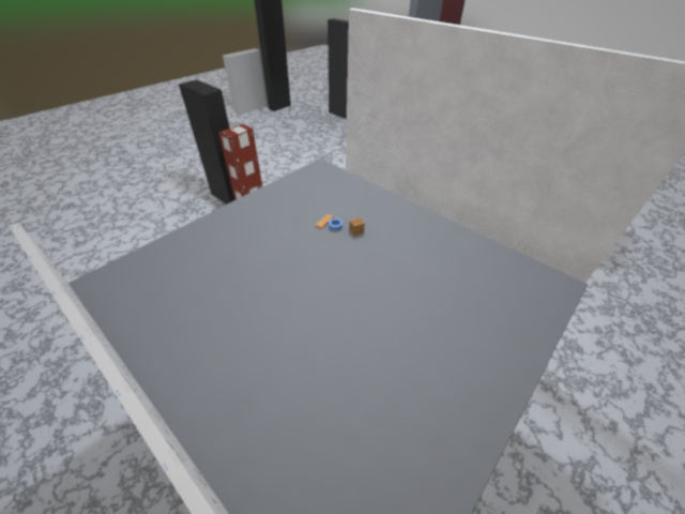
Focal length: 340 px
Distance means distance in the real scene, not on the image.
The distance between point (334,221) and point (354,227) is 9.8cm.
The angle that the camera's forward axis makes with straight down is 46 degrees.
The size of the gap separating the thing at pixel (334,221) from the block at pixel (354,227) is 2.6cm.
